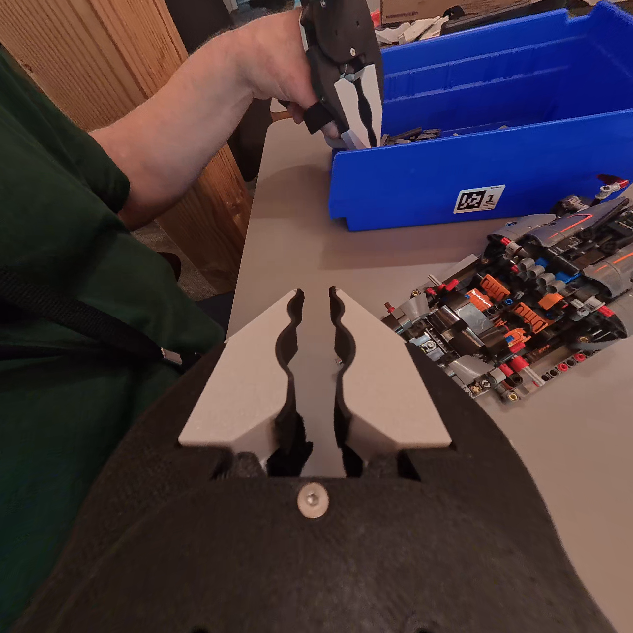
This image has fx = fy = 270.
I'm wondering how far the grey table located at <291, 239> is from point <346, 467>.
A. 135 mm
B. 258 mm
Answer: B
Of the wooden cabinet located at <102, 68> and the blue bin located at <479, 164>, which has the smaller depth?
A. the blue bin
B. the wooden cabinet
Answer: A
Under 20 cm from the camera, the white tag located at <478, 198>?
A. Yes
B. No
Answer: B
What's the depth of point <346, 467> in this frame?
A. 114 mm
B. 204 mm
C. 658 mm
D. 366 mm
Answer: B
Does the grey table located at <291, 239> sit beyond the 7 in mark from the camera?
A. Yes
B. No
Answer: A
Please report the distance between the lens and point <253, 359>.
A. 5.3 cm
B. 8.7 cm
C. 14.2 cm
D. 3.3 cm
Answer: B
